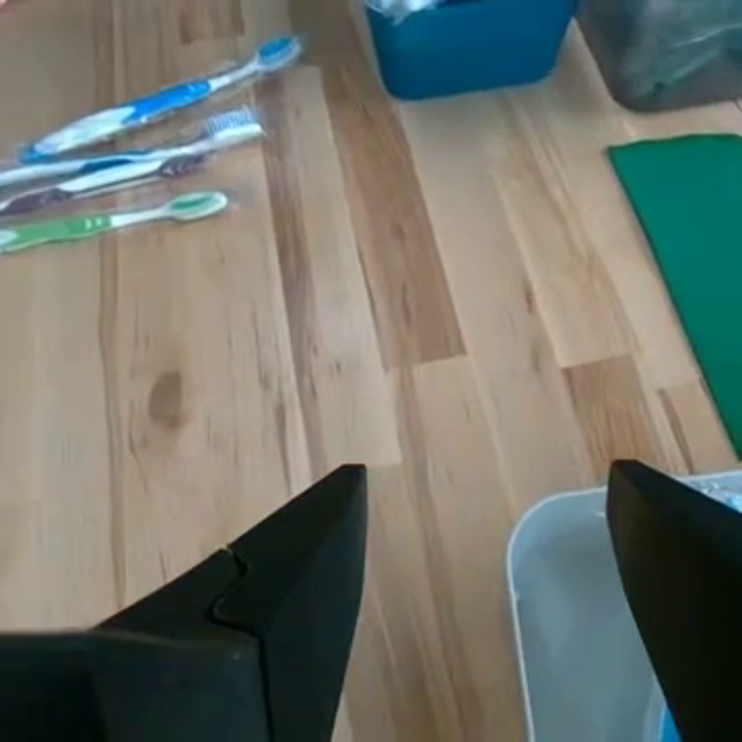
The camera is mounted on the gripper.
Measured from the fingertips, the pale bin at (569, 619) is 8.0 inches away.
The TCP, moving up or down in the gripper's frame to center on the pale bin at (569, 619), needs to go 5.7 inches down.
